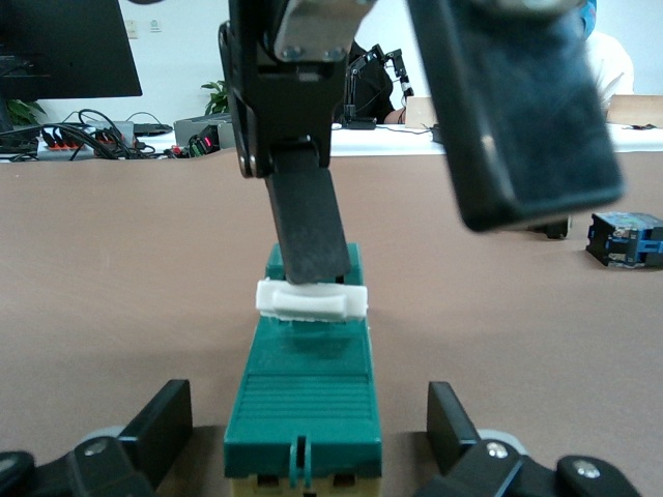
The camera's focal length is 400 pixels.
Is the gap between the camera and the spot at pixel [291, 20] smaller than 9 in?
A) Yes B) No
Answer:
A)
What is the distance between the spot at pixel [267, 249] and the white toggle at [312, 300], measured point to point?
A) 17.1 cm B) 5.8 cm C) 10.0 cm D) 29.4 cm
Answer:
A)
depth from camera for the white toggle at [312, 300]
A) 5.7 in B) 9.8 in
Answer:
A)
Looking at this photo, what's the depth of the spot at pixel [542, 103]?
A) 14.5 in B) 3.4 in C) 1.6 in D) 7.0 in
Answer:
B)
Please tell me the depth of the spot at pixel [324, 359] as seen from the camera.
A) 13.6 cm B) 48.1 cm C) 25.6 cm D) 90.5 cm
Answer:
A)
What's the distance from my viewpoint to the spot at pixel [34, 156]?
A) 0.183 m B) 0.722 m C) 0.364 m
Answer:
B)
